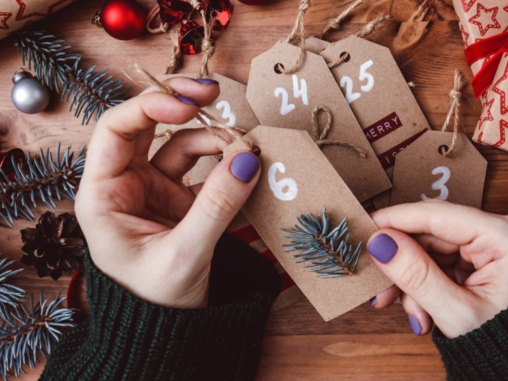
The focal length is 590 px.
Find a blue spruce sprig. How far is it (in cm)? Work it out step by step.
Pixel: (70, 75)
Endpoints: (18, 35), (112, 106)
Size in the image = sqrt((112 - 18)**2 + (106 - 35)**2) = 118 px
Actual size ~ 6.6 cm
Distance = focal length * actual size / size in the image = 590 * 6.6 / 118 = 33.0 cm
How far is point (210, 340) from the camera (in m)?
0.28
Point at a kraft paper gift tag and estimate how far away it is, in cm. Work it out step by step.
Pixel: (308, 194)
Endpoints: (262, 126), (357, 306)
Size in the image = sqrt((357 - 262)**2 + (306 - 126)**2) = 204 px
Actual size ~ 9.5 cm
Distance = focal length * actual size / size in the image = 590 * 9.5 / 204 = 27.5 cm
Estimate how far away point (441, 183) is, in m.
0.32
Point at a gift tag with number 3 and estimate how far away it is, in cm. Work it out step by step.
Pixel: (439, 171)
Endpoints: (395, 172), (486, 169)
Size in the image = sqrt((486 - 395)**2 + (172 - 169)**2) = 91 px
Actual size ~ 5.0 cm
Distance = focal length * actual size / size in the image = 590 * 5.0 / 91 = 32.4 cm
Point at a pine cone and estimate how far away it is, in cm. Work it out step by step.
Pixel: (53, 245)
Endpoints: (34, 266), (75, 217)
Size in the image = sqrt((75 - 34)**2 + (266 - 217)**2) = 64 px
Actual size ~ 3.5 cm
Distance = focal length * actual size / size in the image = 590 * 3.5 / 64 = 32.3 cm
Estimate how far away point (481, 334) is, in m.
0.27
